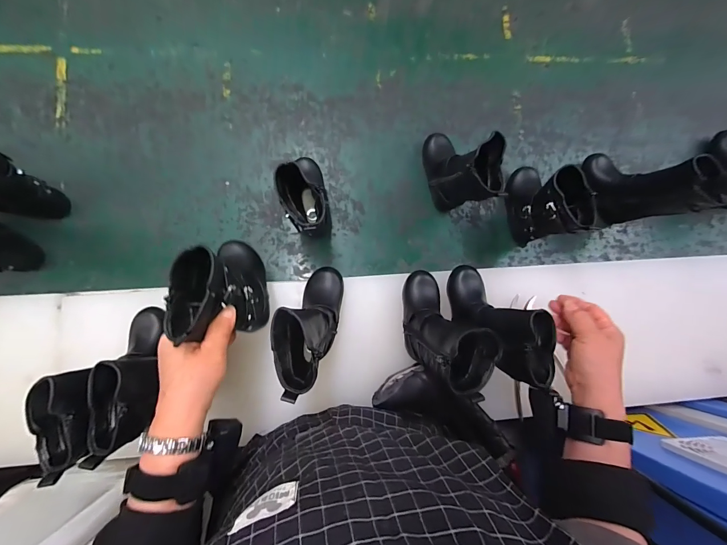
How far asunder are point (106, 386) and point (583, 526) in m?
0.513

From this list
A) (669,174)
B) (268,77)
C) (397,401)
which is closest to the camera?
(397,401)

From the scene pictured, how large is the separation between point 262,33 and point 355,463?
2.302 feet

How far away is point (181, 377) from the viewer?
30.8 centimetres

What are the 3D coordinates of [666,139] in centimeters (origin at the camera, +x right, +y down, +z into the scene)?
(62.3, -27.3, 68.0)

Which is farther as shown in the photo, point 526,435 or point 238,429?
point 526,435

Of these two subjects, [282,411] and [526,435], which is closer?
[282,411]

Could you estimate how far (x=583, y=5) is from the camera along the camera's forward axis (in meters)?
0.687

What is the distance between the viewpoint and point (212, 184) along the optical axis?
1.877ft

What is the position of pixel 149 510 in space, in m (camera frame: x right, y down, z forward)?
(-0.181, 0.201, 0.280)

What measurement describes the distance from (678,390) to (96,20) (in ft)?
4.129

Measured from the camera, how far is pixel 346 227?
0.583 meters

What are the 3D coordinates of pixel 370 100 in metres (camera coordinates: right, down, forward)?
(0.014, -0.317, 0.609)

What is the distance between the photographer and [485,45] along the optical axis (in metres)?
0.650

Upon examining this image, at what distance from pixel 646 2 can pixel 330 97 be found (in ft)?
2.330

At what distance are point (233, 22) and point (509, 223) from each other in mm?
622

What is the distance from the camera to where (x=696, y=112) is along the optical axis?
694 mm

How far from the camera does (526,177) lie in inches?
23.73

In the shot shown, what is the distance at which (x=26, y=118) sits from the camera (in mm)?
543

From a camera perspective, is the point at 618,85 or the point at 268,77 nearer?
the point at 268,77

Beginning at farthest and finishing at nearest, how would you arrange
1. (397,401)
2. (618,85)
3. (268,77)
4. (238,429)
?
(618,85)
(268,77)
(397,401)
(238,429)

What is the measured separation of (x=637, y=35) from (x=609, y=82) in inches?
5.27

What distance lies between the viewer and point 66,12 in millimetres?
577
